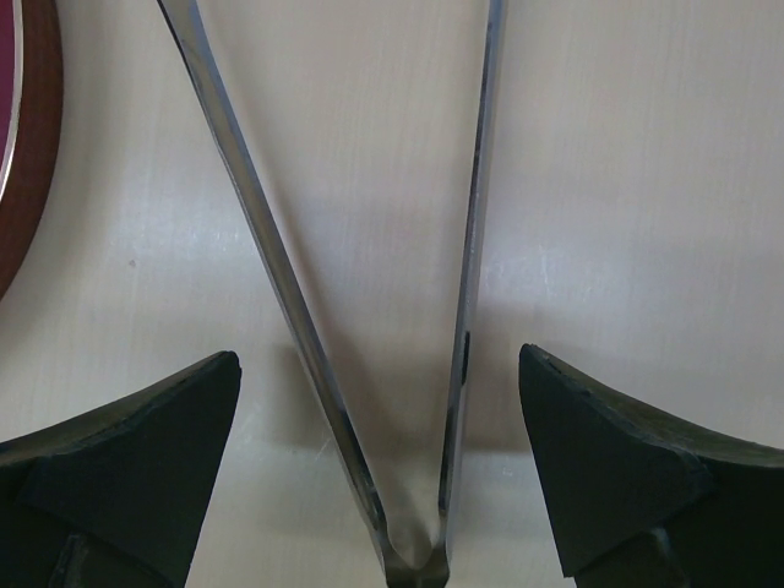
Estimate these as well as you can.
1. What side-to-side motion aligns the claw with the red plate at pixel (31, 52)?
A: 10.8 centimetres left
B: 10.8 centimetres right
A: 10.8 centimetres left
2. if the hand moves 4.5 centimetres straight ahead, does it still fall short of the red plate
A: Yes
B: No
A: Yes
